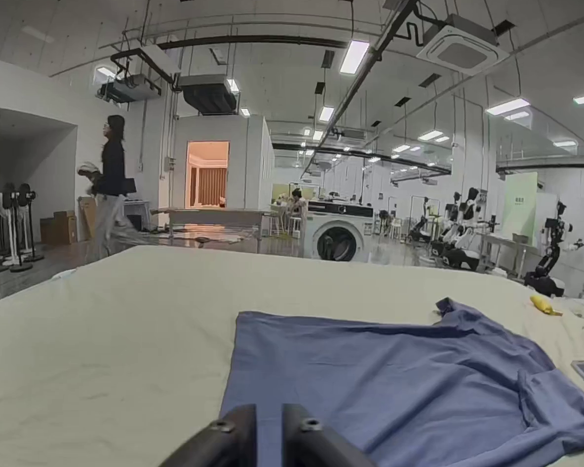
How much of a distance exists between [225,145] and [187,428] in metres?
7.71

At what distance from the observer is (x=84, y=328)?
39.2 cm

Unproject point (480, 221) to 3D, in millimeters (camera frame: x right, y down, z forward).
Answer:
(3567, -373, 4617)

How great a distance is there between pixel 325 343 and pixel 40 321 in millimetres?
562

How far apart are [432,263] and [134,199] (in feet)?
22.12

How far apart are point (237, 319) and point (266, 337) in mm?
83

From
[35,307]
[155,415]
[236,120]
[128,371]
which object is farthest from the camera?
[236,120]

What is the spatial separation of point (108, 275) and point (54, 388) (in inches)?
21.68

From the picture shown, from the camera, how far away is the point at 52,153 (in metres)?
4.15

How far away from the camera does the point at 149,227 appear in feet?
20.25

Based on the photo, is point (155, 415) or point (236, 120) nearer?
point (155, 415)

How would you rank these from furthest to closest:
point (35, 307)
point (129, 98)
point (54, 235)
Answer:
point (129, 98) > point (54, 235) > point (35, 307)

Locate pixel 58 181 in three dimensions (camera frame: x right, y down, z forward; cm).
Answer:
(-451.6, -127.8, 422.4)

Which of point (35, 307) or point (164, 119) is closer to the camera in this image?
point (35, 307)

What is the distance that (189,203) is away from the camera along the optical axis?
7466 millimetres

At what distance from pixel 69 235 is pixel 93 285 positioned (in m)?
5.08

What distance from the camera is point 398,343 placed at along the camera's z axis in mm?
471

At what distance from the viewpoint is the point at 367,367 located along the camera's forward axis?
0.40m

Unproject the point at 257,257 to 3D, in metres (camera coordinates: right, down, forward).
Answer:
(-0.143, 0.098, 1.168)

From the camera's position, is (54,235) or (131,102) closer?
(54,235)

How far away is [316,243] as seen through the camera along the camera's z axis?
243.4 cm

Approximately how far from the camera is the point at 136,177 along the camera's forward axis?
6.24 m

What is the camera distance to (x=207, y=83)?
541.7 centimetres
